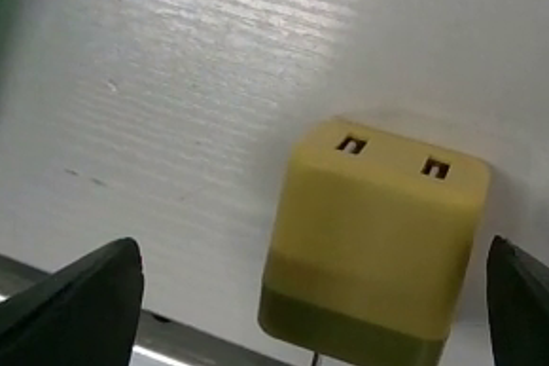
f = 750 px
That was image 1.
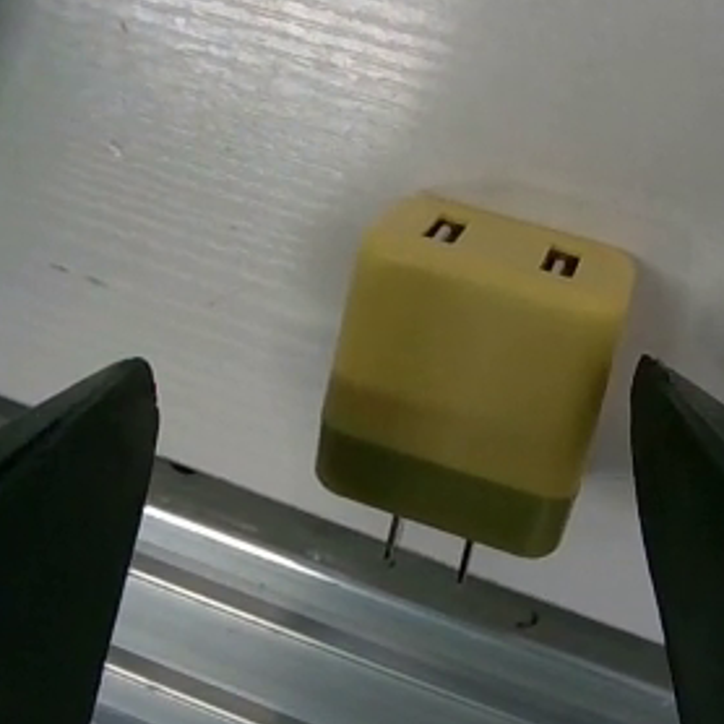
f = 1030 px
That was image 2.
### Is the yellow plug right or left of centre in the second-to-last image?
right

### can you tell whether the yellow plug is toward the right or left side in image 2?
right

